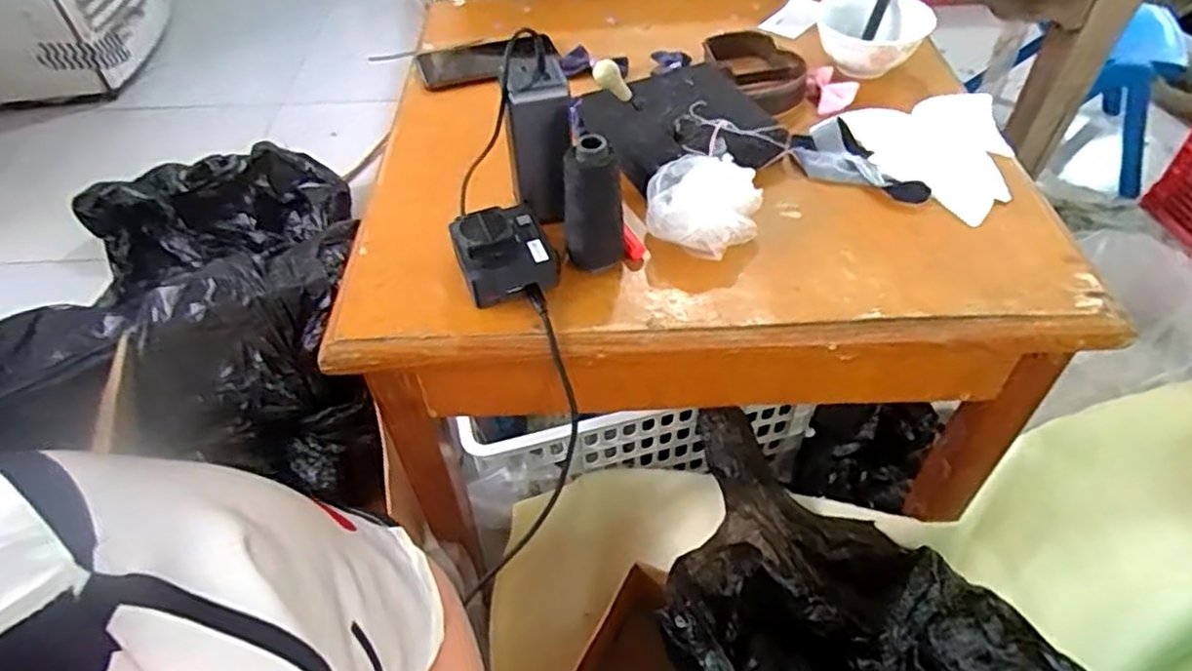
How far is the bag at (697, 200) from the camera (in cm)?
60.1
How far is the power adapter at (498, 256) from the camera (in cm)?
57.4
